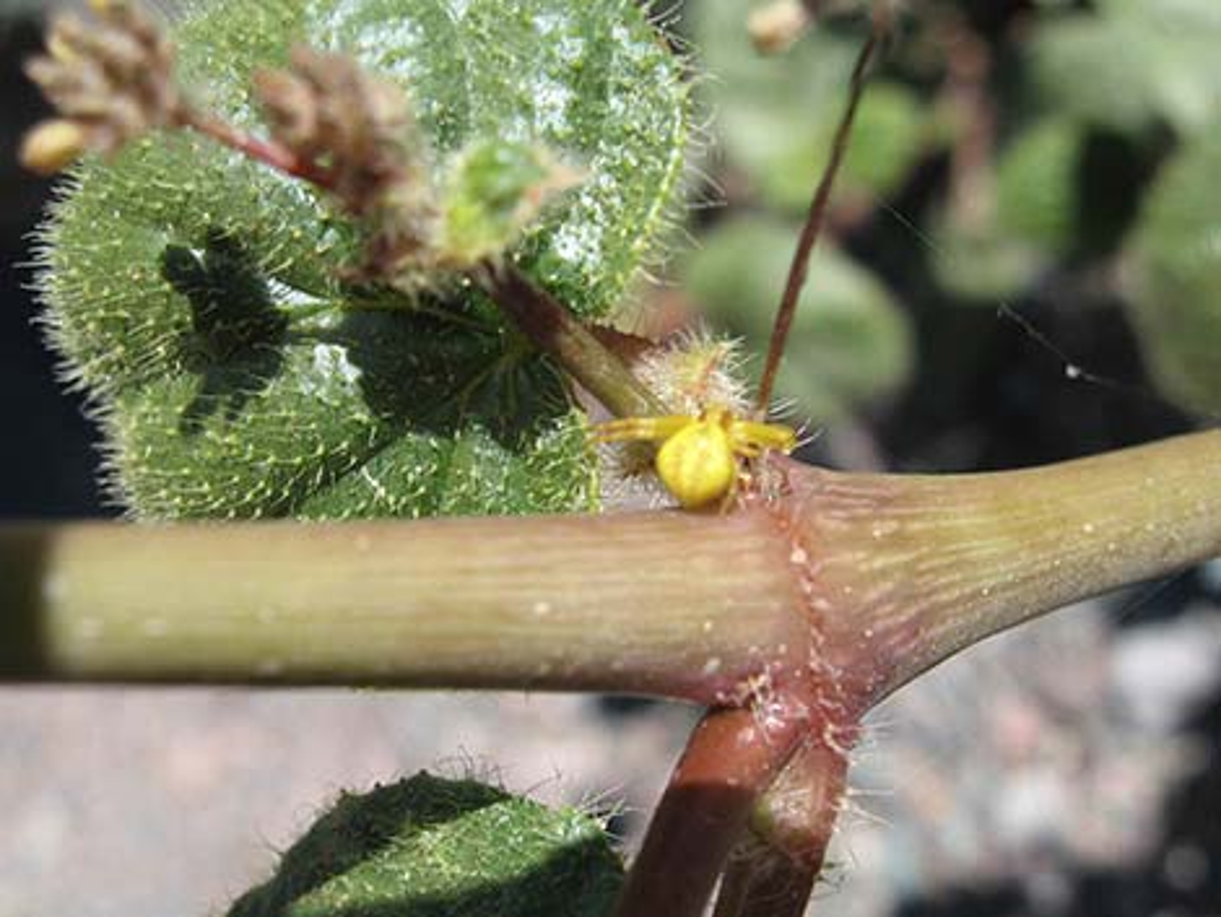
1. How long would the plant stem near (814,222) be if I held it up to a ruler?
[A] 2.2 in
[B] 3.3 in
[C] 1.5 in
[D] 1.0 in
D
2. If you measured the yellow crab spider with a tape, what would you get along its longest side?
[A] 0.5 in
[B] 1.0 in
A
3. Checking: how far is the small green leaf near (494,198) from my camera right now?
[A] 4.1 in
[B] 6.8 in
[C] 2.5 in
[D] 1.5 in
B
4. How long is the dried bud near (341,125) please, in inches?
0.4 in.
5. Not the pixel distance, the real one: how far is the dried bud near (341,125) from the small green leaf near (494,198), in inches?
0.4 in.
